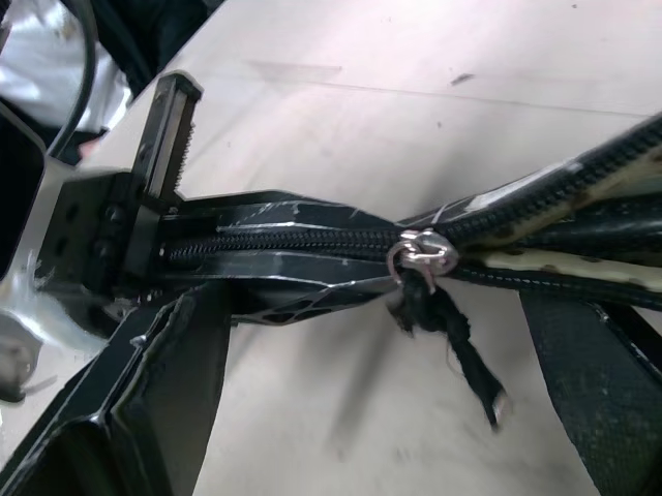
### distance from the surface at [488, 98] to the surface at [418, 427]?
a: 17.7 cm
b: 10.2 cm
a

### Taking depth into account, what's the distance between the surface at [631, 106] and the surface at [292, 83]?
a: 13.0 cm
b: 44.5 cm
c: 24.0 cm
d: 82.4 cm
c

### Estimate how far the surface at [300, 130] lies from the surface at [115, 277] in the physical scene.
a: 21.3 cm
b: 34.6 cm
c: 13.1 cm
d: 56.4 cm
a

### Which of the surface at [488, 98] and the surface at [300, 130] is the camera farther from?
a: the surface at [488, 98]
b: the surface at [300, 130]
b

